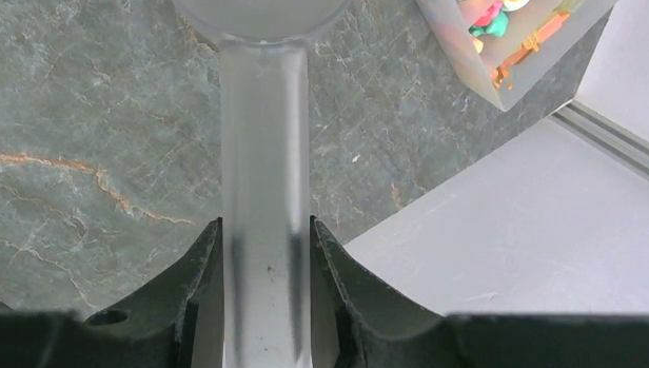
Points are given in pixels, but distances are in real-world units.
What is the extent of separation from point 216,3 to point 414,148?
42.4 cm

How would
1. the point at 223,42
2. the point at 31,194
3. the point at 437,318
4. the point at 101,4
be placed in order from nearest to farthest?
the point at 437,318 < the point at 223,42 < the point at 101,4 < the point at 31,194

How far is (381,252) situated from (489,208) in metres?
0.162

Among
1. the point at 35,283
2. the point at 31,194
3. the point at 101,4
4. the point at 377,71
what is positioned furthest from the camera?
the point at 377,71

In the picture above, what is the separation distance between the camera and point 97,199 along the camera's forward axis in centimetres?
31.2

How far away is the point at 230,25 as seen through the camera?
11.8 centimetres

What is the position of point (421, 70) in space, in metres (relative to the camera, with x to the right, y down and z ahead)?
(0.090, -0.107, 0.437)

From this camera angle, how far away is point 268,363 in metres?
0.123

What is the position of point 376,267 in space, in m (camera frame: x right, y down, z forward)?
(0.066, 0.109, 0.608)

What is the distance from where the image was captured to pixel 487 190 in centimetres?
66.6

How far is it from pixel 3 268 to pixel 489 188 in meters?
0.588

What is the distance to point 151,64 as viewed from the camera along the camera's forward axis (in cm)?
27.1

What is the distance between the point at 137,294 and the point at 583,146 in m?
0.732

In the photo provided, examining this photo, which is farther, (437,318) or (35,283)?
(35,283)

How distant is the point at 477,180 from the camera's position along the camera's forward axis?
67.0cm

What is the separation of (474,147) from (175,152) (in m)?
0.408

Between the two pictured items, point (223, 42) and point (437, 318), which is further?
point (223, 42)

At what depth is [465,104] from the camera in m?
0.521

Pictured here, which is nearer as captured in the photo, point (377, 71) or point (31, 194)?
point (31, 194)

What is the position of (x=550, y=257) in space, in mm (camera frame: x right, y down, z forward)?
(277, 91, 596)

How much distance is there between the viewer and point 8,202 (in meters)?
0.272

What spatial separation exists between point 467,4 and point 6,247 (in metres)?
0.370

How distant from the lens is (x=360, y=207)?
53.9 centimetres
